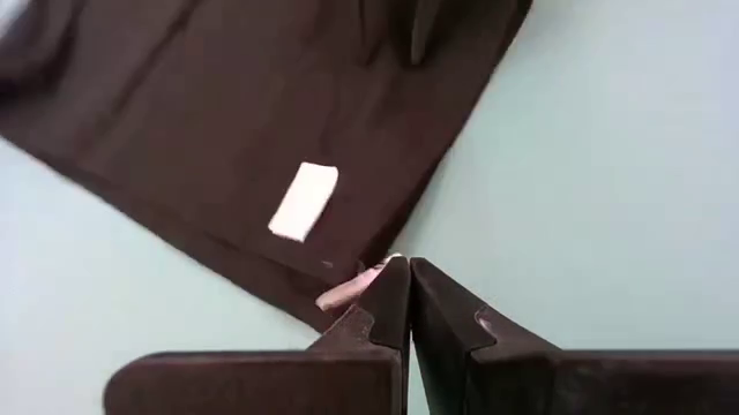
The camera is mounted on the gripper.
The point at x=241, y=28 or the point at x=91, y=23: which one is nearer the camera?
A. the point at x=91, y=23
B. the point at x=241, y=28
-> B. the point at x=241, y=28
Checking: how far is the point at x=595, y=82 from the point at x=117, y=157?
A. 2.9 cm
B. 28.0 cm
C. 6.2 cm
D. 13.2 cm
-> B. 28.0 cm
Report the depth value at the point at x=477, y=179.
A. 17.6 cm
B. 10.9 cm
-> A. 17.6 cm
